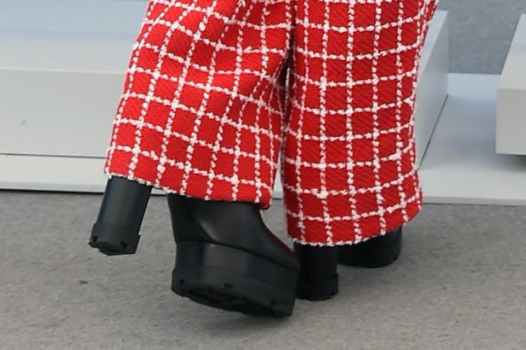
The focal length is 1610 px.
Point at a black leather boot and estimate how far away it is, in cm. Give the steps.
Position in the image: (231, 257)
Endpoints: (167, 196), (292, 308)
Apparent size = √((292 − 167)² + (308 − 196)²) = 168 px
Physical size ≈ 15.5 cm
Depth = focal length × physical size ÷ apparent size = 1610 × 15.5 ÷ 168 = 148.5 cm
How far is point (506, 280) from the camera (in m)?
1.63
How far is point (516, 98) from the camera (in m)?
1.90
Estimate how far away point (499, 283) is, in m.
1.62
